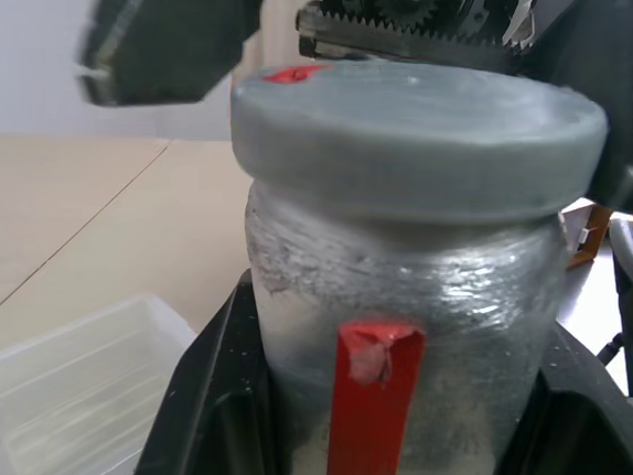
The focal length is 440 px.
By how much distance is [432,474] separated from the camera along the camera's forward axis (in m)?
0.060

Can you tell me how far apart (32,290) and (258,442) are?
37.0 cm

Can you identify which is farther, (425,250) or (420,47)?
(420,47)

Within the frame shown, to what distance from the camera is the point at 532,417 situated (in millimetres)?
62

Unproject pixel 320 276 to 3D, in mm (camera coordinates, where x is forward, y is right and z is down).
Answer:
(55, 1, 5)

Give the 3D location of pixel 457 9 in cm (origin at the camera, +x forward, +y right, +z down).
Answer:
(9.9, 3.2, -5.3)

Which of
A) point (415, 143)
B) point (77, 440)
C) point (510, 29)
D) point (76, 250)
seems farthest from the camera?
point (76, 250)

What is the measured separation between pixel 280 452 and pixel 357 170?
0.046 meters

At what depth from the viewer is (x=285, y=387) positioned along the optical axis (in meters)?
0.062

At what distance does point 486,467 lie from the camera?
0.063 metres

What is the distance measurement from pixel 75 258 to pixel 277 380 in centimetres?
39.9

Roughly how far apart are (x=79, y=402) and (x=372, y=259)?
268 millimetres

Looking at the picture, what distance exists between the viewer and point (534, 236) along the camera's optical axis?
55 millimetres

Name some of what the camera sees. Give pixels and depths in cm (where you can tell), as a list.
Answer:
- jar (417, 319): 5.3 cm
- grey lid (417, 139): 5.0 cm
- clear box (74, 386)

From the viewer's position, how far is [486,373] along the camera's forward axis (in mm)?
55

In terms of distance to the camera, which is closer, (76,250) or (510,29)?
(510,29)

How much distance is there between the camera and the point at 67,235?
0.435 m

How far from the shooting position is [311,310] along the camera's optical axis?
5.6cm
